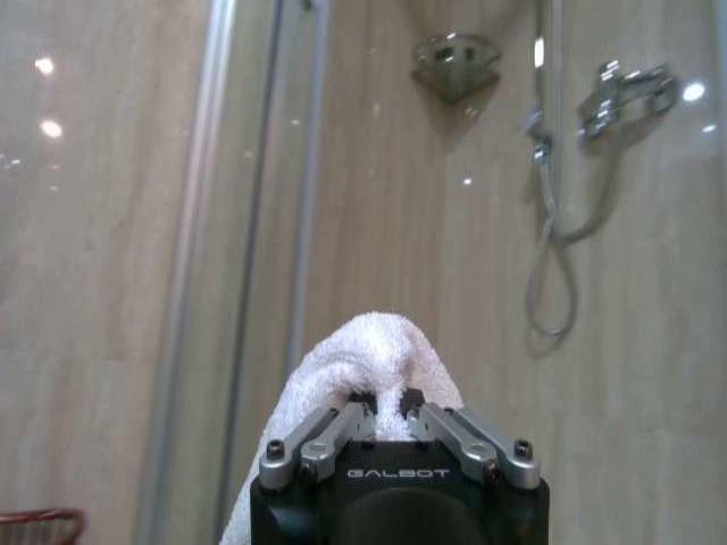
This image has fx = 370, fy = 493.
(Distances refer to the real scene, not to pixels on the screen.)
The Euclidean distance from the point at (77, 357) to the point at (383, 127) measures seventy-four centimetres.
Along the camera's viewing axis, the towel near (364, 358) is twenty centimetres out.
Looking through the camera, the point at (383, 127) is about ninety-six centimetres away.
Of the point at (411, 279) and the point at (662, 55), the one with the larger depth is the point at (411, 279).
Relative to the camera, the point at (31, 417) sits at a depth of fifty-six centimetres.
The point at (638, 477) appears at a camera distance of sixty-seven centimetres.
